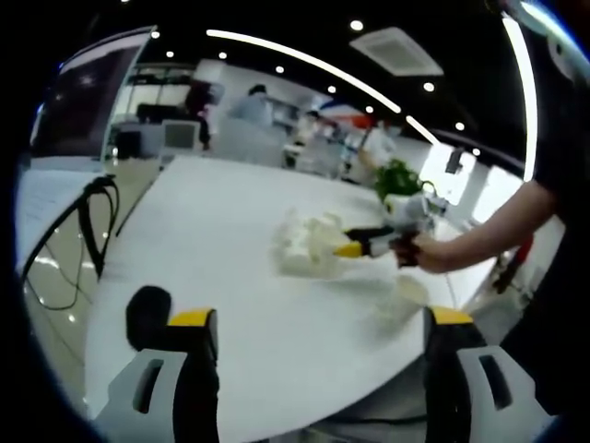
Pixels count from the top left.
Input: If you stretched a string from the broad white table at <231, 278> straight to pixel <211, 194>, how long would it be? Give it in cm.
Output: 37.6 cm.
Input: Estimate the camera's range to pixel <255, 329>. Give it in cm.
Output: 23.5 cm.
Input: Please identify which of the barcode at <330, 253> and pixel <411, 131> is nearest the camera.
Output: Not in frame.
Input: What's the distance to pixel <214, 186> from the camera position? Give it in cm.
Output: 62.6 cm.
